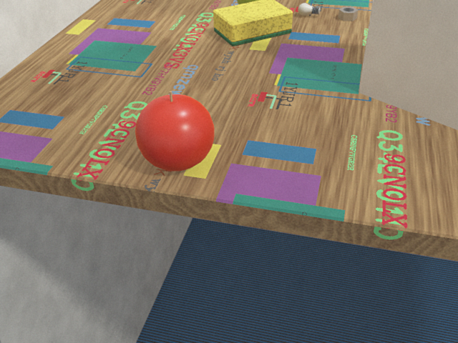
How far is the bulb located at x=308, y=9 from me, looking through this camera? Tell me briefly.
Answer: The camera is 0.789 metres from the bulb located at x=308, y=9.
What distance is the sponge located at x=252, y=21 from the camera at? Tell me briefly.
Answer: 0.709 metres or so.
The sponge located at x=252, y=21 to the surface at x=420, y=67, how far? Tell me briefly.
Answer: 0.266 metres
